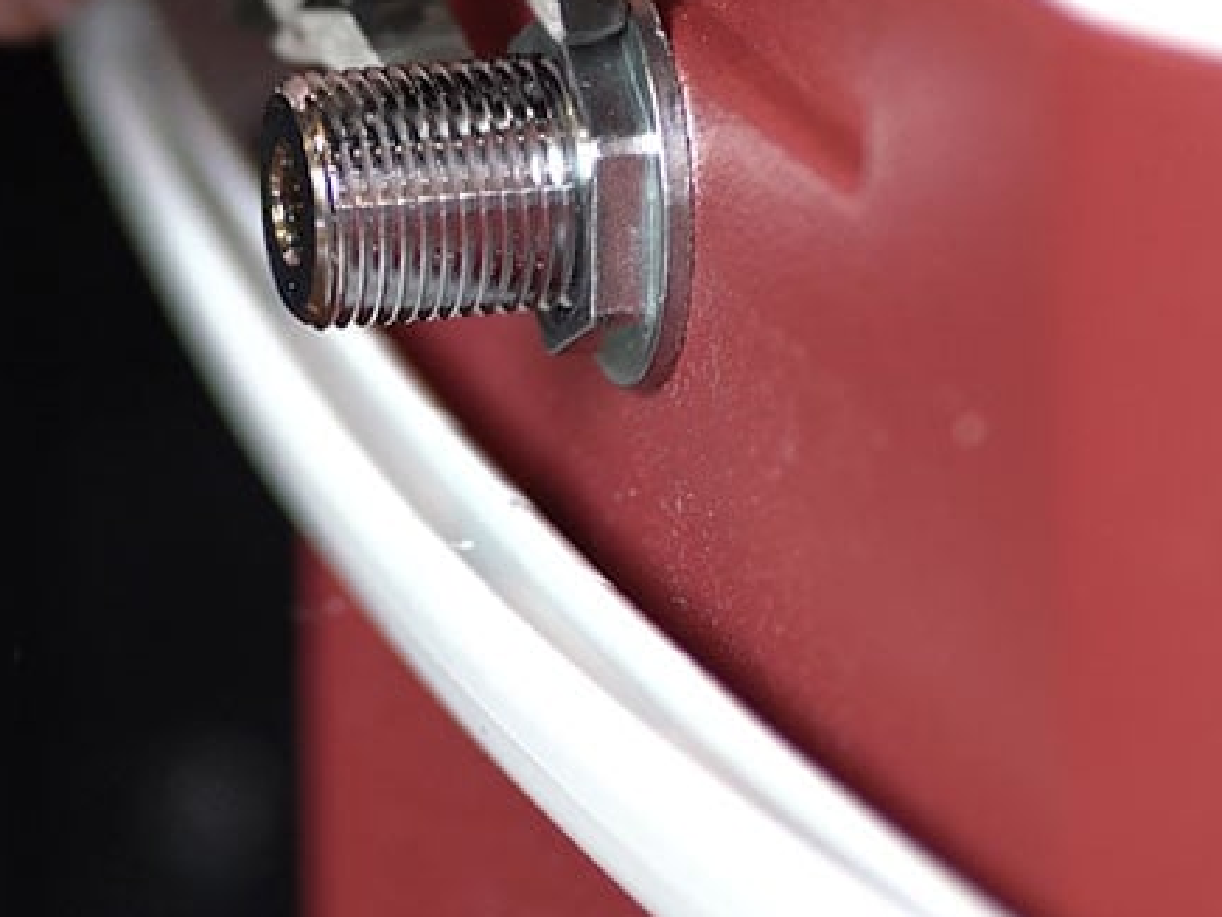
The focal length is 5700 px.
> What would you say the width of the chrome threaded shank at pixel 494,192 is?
2.3 centimetres
